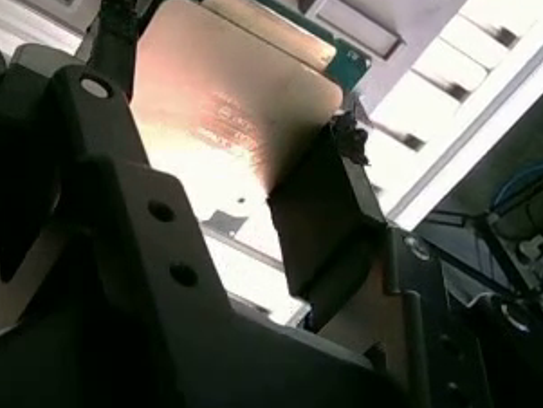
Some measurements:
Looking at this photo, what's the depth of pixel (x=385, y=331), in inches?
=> 4.1 inches
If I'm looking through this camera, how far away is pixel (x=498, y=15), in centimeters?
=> 41.0 centimeters
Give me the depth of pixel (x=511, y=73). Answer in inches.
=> 17.0 inches
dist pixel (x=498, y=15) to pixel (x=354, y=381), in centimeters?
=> 36.3 centimeters
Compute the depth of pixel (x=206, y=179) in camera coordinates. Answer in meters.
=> 0.153 meters
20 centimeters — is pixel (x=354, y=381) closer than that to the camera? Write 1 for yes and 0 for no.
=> 1
